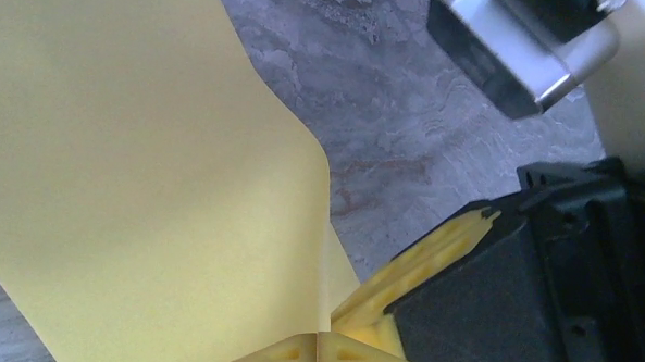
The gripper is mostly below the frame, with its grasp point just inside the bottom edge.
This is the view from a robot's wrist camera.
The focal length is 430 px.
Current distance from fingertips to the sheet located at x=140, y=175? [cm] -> 6.9 cm in a straight line.
